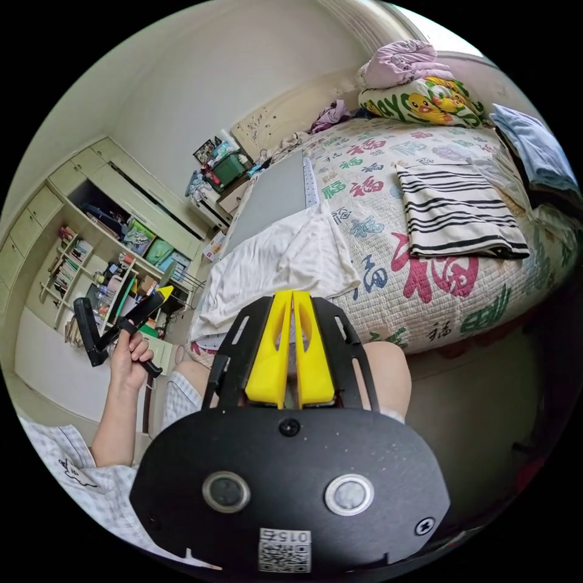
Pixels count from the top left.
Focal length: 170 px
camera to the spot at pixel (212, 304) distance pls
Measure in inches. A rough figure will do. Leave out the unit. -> 22
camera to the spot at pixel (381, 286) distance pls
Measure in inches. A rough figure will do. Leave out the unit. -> 12
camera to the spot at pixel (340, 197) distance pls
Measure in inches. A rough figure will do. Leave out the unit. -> 20
